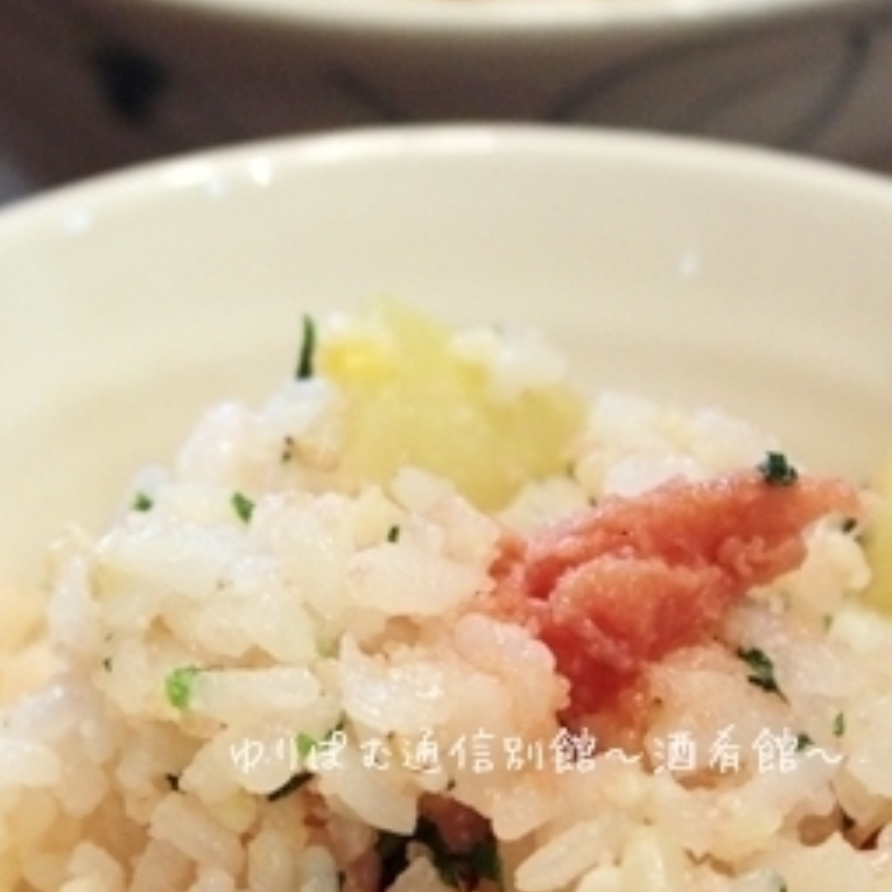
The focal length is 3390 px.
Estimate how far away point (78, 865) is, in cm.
21.1
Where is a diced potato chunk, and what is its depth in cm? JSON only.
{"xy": [442, 407], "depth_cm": 22.6}
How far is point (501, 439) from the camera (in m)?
0.228
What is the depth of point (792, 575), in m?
0.217
